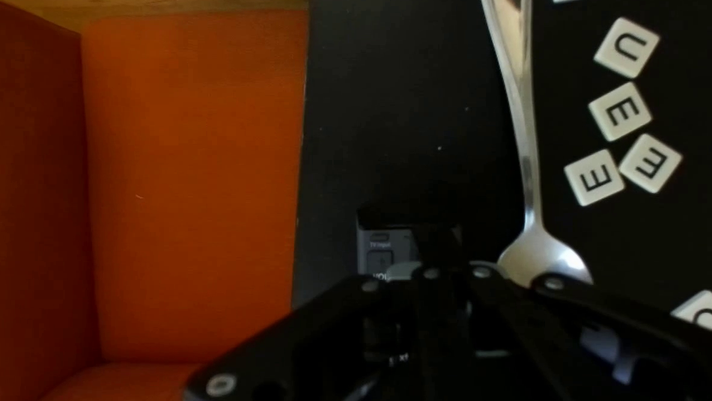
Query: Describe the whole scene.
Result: A black surface holds a metal spoon, several white letter tiles and a dark device with buttons that is partly hidden by a black gripper. To the left is an orange padded seat, with a bit of wooden floor showing at the top.
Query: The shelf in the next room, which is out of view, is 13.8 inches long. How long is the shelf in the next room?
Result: The shelf in the next room is 13.8 inches long.
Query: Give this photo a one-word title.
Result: Tabletop
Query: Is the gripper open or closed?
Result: It looks closed.
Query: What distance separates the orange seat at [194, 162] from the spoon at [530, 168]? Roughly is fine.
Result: 57 centimeters
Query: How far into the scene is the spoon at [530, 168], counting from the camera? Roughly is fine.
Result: 19 centimeters
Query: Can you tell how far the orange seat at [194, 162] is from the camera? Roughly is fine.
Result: 66 centimeters
